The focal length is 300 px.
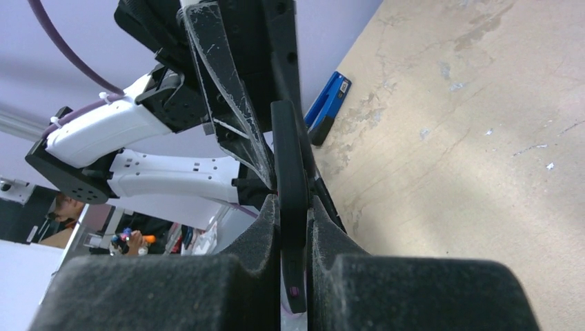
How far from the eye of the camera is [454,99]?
1.224 feet

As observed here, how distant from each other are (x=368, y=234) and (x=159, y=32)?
0.342 metres

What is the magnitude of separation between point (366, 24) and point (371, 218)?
43.1cm

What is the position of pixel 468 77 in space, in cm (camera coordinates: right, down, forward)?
(21.0, -11.5, 36.6)

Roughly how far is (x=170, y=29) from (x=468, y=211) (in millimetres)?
335

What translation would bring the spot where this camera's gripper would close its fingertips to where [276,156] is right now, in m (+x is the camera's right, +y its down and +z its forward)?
(-0.007, -0.021, -0.020)

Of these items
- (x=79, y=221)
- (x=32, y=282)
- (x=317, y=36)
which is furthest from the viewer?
(x=32, y=282)

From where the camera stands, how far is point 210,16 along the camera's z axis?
0.184m

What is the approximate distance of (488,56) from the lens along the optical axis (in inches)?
13.93

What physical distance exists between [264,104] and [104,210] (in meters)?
1.157

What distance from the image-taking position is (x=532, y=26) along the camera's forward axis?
1.053ft

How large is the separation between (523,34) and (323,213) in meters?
0.360

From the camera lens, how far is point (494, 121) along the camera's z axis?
31.9 centimetres

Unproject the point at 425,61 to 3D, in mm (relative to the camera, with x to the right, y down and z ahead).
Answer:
(189, -161, 440)

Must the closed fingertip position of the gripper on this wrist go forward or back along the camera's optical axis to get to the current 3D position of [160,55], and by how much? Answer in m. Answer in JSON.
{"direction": "forward", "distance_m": 0.127}

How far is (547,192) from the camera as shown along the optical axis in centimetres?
25.7

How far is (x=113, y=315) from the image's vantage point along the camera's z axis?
0.031m

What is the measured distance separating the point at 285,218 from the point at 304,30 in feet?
2.014

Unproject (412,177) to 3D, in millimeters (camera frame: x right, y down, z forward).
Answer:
(148, 9, 386)

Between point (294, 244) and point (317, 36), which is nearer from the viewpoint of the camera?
point (294, 244)

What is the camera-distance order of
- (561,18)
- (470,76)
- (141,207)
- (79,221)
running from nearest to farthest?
(561,18) → (470,76) → (141,207) → (79,221)

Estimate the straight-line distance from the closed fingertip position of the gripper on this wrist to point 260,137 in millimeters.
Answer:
55

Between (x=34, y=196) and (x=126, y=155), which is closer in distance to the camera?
(x=126, y=155)

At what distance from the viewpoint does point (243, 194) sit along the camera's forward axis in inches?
18.21

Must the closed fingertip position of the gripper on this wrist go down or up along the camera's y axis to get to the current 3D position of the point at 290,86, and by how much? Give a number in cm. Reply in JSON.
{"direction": "up", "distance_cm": 7.1}

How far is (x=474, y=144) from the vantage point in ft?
1.081

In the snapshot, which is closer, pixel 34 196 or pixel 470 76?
pixel 470 76
